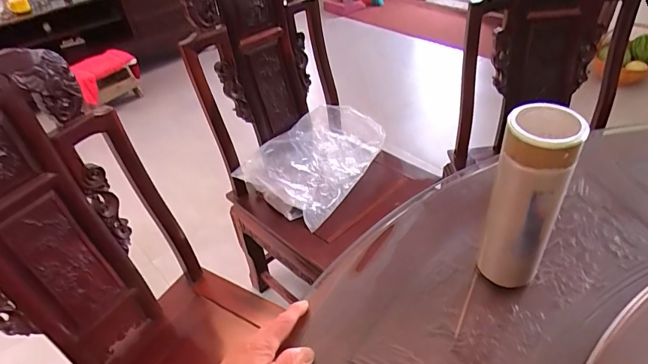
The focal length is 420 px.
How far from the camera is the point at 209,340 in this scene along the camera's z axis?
990 millimetres

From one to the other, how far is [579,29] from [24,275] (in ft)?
4.604

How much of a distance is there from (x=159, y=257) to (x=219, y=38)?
3.058 ft

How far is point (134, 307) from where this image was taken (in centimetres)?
88.0

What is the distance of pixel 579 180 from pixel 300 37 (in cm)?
85.3

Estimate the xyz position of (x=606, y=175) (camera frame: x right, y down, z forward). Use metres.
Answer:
(0.448, -0.010, 0.674)

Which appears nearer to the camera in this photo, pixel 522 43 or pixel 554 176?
pixel 554 176

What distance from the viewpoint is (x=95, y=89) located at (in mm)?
2452

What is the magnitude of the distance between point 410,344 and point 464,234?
0.192 m

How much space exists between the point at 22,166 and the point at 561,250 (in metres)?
0.808

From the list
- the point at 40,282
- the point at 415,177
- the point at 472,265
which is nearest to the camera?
the point at 472,265

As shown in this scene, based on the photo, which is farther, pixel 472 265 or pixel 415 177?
pixel 415 177

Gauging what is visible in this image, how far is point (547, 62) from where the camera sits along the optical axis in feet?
3.957

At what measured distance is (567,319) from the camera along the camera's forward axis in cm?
50.0

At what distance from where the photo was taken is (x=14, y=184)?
26.10 inches

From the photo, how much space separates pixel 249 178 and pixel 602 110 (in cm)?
107.8

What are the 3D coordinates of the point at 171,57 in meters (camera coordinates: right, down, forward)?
(-0.885, -0.720, 2.457)

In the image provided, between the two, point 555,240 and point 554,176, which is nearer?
point 554,176

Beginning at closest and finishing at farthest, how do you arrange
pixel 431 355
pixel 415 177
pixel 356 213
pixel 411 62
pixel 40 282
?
pixel 431 355 < pixel 40 282 < pixel 356 213 < pixel 415 177 < pixel 411 62

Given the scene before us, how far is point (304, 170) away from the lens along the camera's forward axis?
1.139m

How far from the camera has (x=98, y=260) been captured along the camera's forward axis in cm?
79.9

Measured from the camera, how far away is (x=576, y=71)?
47.74 inches

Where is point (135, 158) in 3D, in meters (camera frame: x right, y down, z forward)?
(-0.372, -0.047, 0.839)
